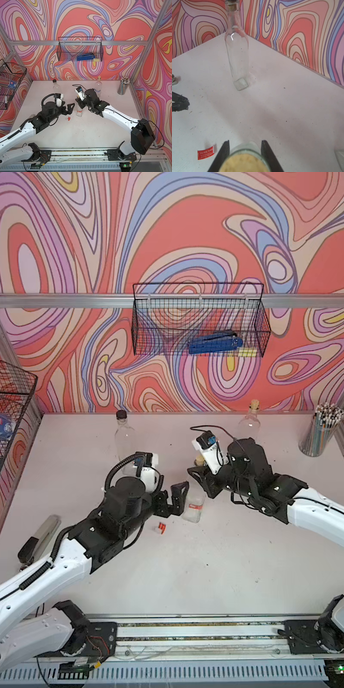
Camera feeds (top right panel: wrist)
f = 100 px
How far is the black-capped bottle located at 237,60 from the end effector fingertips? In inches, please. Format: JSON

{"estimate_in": 9.4}

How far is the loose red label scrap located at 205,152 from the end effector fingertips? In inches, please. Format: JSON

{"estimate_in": 10.0}

